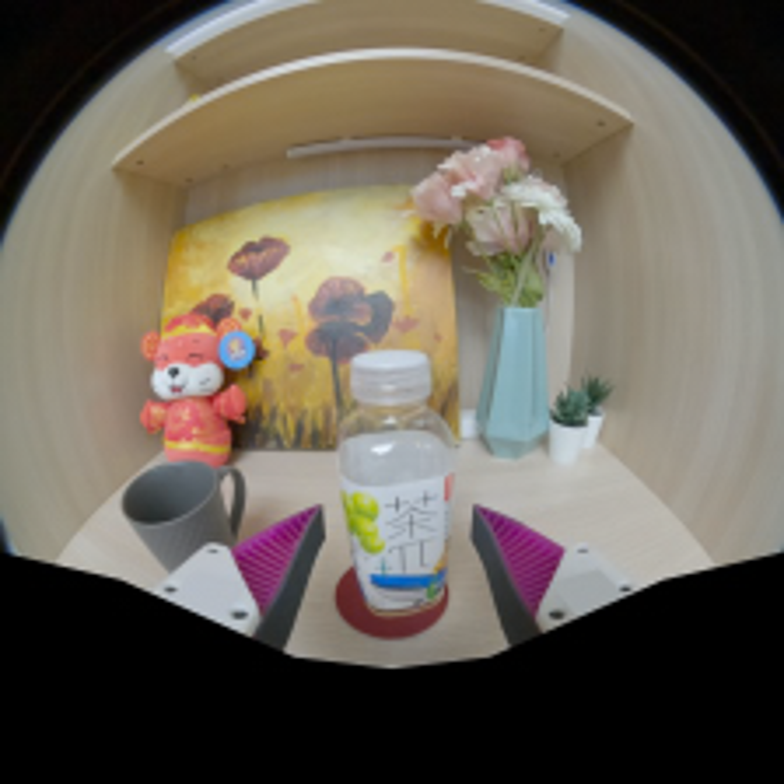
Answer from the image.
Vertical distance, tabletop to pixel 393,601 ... 2.8 centimeters
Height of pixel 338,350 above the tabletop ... 14.8 centimeters
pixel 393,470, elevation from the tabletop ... 13.7 centimeters
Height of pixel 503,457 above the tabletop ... 0.0 centimeters
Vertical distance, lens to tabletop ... 21.3 centimeters
